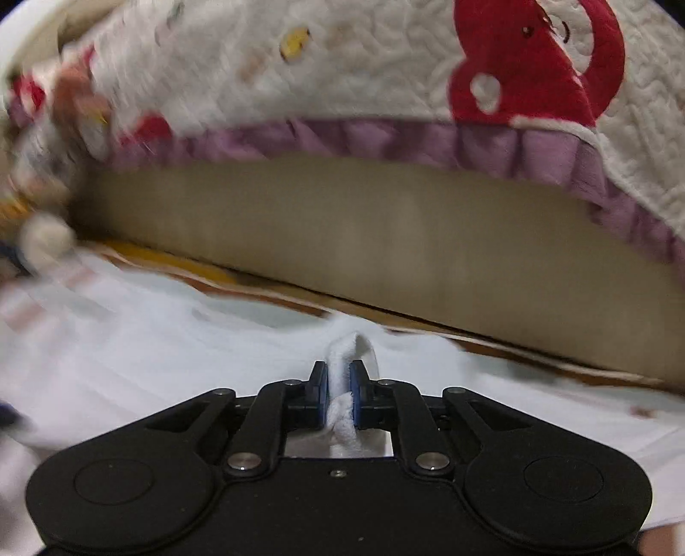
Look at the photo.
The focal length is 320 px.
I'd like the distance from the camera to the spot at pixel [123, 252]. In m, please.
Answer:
~0.527 m
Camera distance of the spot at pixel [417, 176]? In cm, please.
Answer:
~30.1 cm
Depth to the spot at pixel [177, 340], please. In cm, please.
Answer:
~33.2 cm
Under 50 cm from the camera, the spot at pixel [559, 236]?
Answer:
Yes
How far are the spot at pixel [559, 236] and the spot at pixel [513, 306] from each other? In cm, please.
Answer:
~9.7 cm
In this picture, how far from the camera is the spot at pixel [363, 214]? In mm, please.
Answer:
~347 mm
